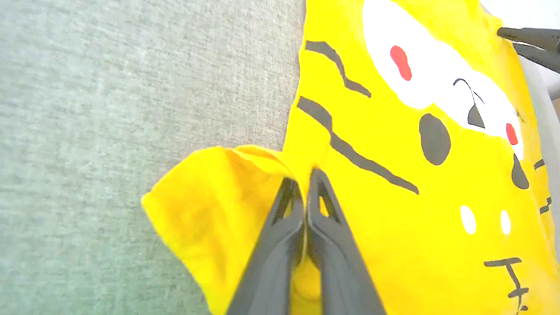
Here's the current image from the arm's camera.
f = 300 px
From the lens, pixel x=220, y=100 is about 0.120 metres away.
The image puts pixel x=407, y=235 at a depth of 0.143 metres.
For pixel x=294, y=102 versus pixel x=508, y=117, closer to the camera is pixel x=294, y=102.
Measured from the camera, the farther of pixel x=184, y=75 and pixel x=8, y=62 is pixel x=184, y=75.
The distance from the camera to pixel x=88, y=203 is 0.096 metres.
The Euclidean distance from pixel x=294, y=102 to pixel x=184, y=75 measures 0.046 metres.
